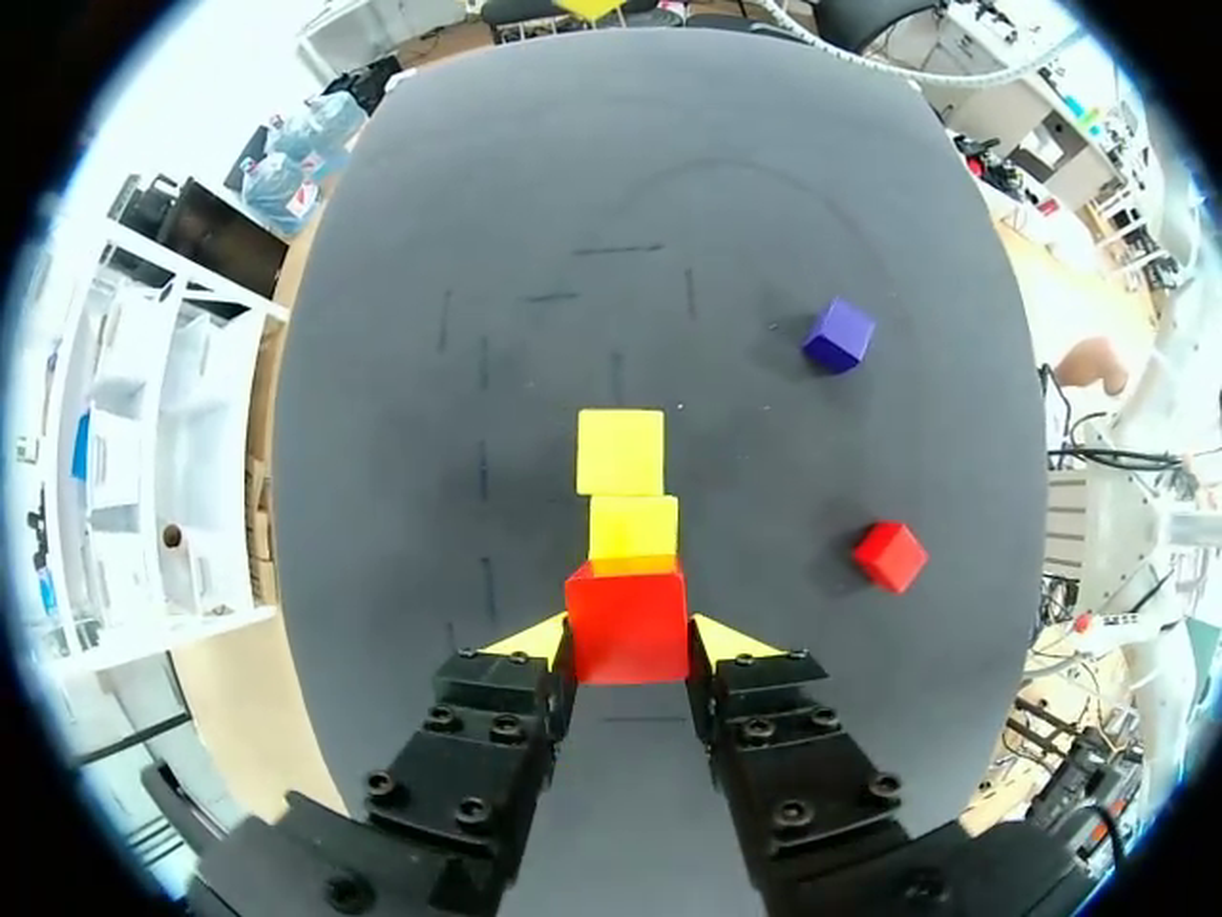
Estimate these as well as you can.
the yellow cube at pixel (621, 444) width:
0.030 meters
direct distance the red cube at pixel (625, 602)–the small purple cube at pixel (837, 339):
0.184 meters
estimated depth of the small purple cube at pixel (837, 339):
0.195 meters
